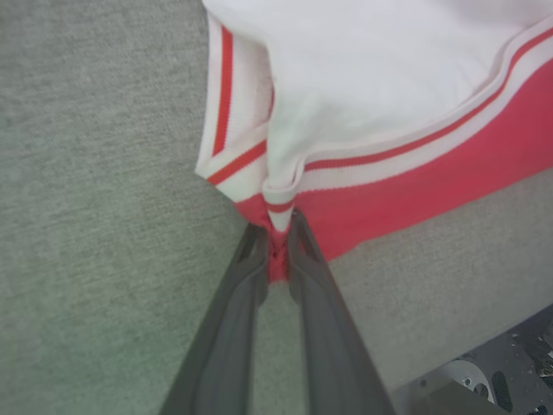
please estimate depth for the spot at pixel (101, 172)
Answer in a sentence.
Its depth is about 95 mm.
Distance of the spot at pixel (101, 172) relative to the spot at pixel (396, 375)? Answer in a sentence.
I get 144 mm.
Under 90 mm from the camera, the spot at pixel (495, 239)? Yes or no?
no
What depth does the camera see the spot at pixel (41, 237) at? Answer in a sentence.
It's 93 mm away.
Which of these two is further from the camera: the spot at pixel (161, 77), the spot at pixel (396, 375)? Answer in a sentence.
That would be the spot at pixel (396, 375).
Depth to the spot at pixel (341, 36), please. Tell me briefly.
Looks like 100 mm.
